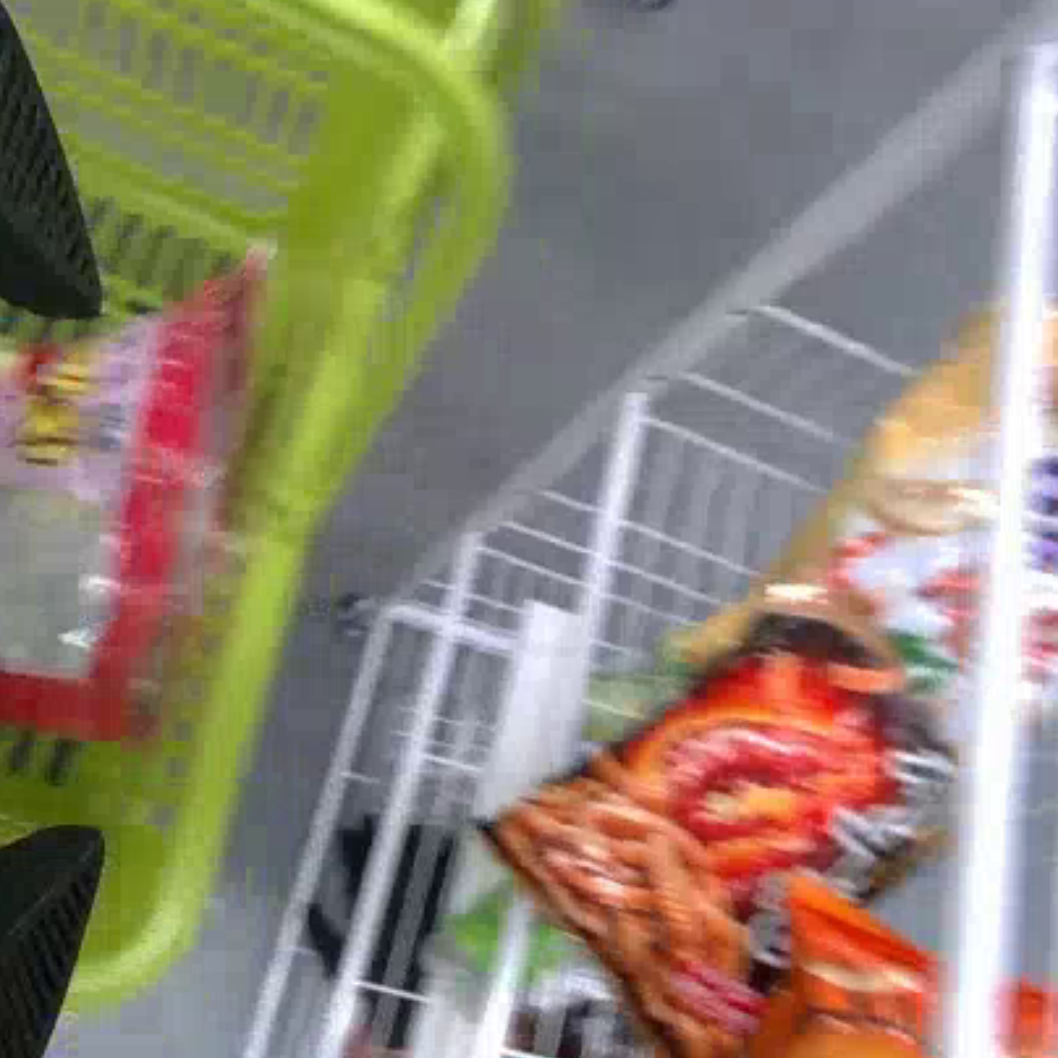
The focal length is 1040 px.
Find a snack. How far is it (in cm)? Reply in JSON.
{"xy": [797, 763], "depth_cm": 45.7}
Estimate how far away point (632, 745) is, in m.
0.461
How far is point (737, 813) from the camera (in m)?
0.451
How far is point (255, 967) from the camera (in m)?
1.063
